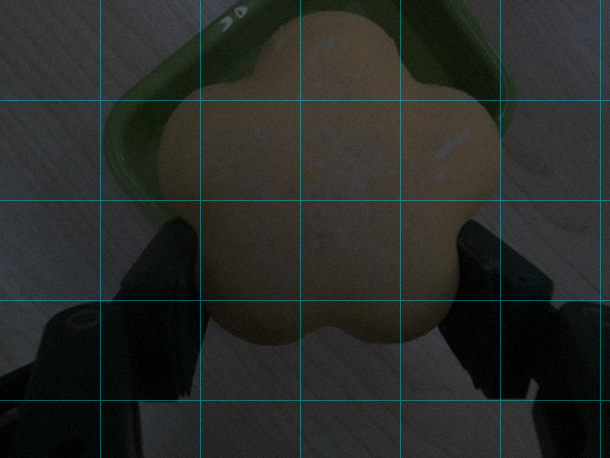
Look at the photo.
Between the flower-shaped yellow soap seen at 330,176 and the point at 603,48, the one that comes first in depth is the flower-shaped yellow soap seen at 330,176.
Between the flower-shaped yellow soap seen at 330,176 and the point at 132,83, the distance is 130 mm.
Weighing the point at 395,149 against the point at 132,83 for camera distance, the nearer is the point at 395,149.
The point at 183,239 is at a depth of 79 mm.
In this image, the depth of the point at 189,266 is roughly 75 mm.
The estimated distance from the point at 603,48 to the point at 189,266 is 208 mm.
